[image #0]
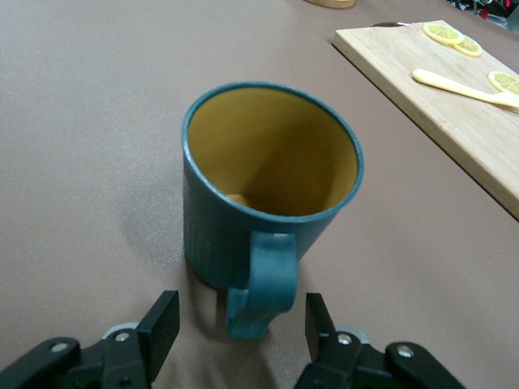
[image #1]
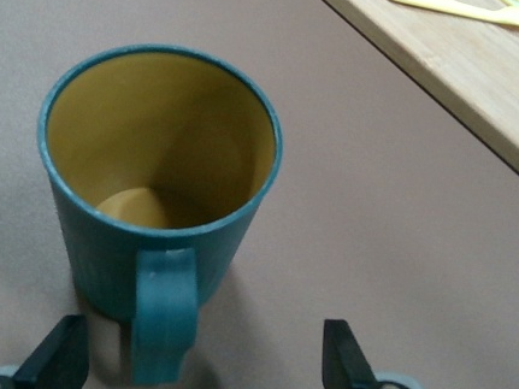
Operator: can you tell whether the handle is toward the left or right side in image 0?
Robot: right
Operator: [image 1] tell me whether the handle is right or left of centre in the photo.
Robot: left
